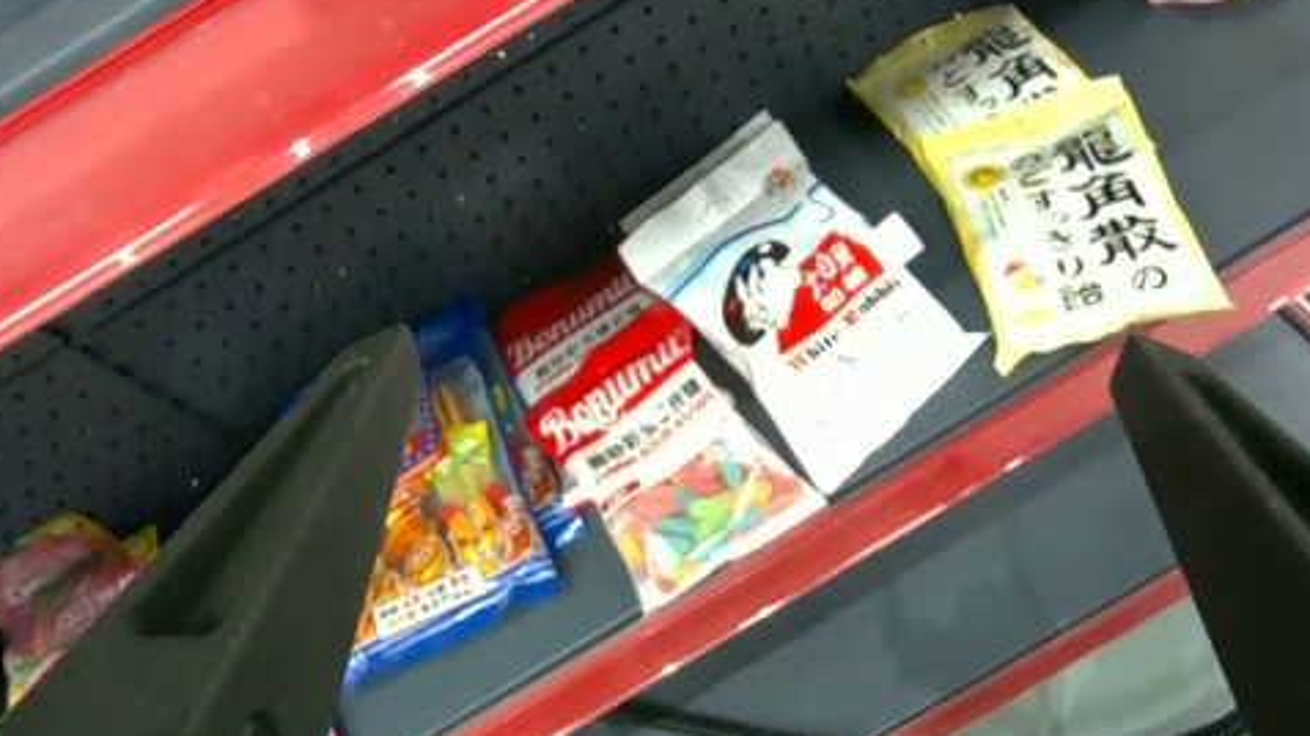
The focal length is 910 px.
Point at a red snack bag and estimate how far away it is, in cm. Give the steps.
Pixel: (646, 438)
Edges: (586, 360), (736, 556)
Apparent size = sqrt((736 - 586)^2 + (556 - 360)^2) = 247 px
Actual size: about 16.2 cm
Depth = focal length * actual size / apparent size = 910 * 16.2 / 247 = 59.7 cm
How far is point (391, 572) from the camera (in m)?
0.583
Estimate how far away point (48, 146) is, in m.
0.202
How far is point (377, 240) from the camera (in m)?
0.624
